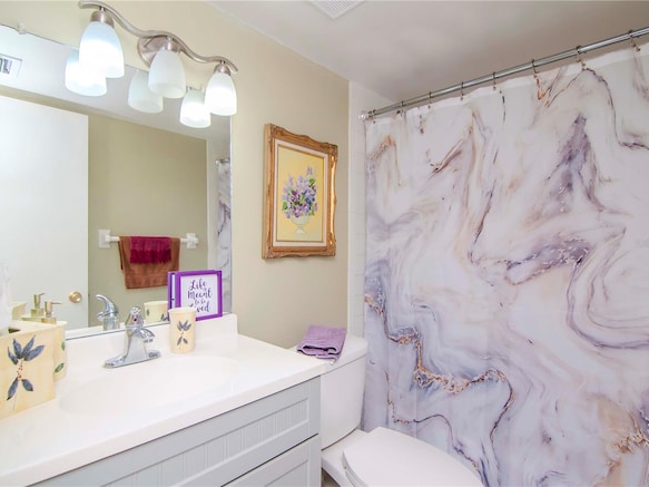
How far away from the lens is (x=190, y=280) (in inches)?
49.9

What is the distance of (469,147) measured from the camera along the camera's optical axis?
1.57m

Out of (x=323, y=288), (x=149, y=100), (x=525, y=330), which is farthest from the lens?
(x=323, y=288)

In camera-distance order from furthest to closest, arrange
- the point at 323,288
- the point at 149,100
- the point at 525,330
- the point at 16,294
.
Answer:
the point at 323,288 > the point at 525,330 > the point at 149,100 > the point at 16,294

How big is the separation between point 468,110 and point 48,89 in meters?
1.61

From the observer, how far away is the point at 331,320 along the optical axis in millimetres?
1851

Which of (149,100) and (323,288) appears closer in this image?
(149,100)

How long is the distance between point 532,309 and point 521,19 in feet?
3.98

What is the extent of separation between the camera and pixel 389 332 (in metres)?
1.84

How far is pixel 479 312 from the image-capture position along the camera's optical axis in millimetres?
1536

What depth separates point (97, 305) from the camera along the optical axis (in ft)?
3.57

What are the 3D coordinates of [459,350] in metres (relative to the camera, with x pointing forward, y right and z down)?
(1.60, 0.63, 0.50)

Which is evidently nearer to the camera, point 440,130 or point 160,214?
point 160,214

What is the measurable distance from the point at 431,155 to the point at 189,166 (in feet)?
3.73

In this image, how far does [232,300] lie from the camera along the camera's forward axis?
4.59 ft

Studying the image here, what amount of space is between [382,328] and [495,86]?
1293mm

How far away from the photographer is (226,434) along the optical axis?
2.65 feet

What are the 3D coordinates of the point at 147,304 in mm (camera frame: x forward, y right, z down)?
(1200, -636, 220)

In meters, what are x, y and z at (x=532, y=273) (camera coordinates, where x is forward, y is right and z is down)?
(1.40, 0.85, 0.12)

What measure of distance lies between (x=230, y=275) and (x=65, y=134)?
72 cm

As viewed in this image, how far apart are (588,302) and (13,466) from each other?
65.9 inches

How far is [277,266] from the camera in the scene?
158 centimetres

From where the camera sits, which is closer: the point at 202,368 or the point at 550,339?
the point at 202,368
